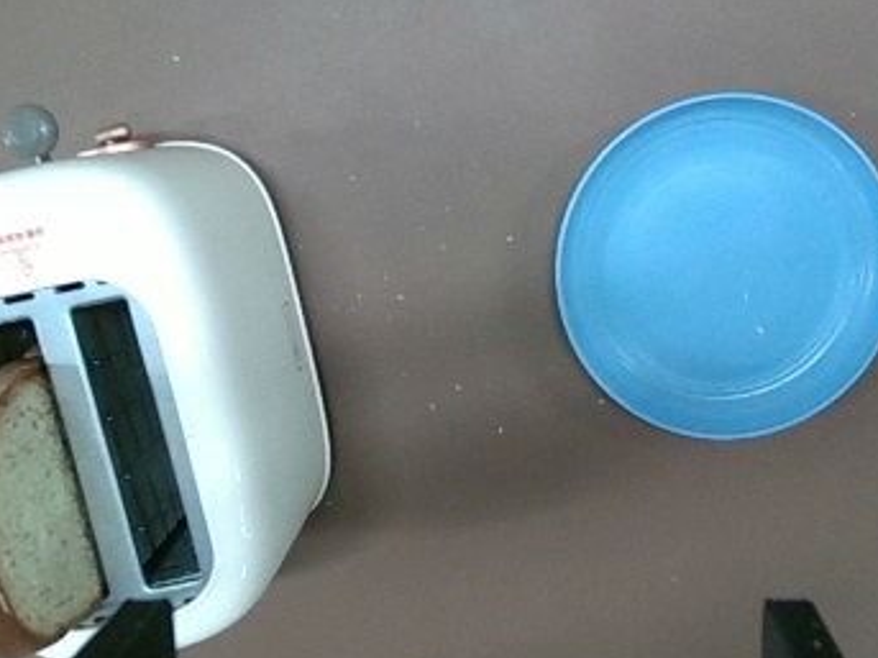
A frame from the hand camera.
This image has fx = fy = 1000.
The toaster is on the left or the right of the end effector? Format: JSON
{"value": "left"}
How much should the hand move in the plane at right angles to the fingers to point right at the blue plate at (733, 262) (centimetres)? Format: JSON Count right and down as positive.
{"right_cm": 12.5, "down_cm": -1.5}
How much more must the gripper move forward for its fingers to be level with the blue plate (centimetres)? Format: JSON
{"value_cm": 41.9}
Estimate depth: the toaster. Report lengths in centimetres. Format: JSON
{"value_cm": 43.9}
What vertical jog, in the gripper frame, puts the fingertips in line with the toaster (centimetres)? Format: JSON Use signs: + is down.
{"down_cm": -0.7}
